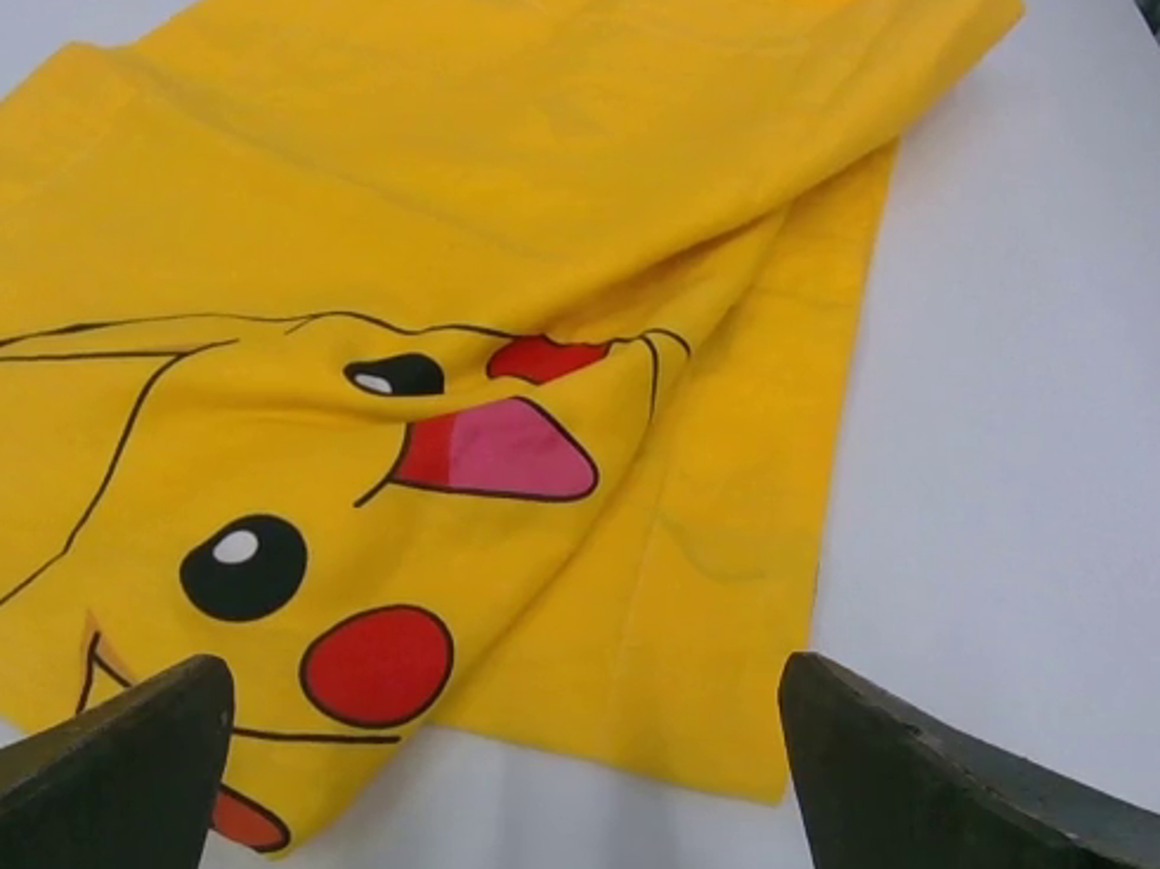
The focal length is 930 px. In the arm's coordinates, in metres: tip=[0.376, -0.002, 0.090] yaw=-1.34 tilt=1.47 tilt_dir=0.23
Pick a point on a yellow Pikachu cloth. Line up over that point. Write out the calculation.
Yellow Pikachu cloth: at (357, 338)
Going straight down, the gripper lands at: (505, 827)
Gap right in the picture: about -0.044 m
Gap up in the picture: about 0.132 m
Picture right, in the arm's axes = (cos(yaw), sin(yaw)) = (cos(-1.34), sin(-1.34)) = (0.229, -0.973)
Picture up, in the arm's axes = (-sin(yaw), cos(yaw)) = (0.973, 0.229)
Move = gap right * picture right + gap up * picture up = -0.044 * (0.229, -0.973) + 0.132 * (0.973, 0.229) = (0.118, 0.073) m
Goal = tip + move = (0.376, -0.002) + (0.118, 0.073) = (0.494, 0.071) m
Length of the move = sqrt(0.118^2 + 0.073^2) = 0.139 m
Lined up to begin with (within 0.02 m)? 0.139 >= 0.02, so no
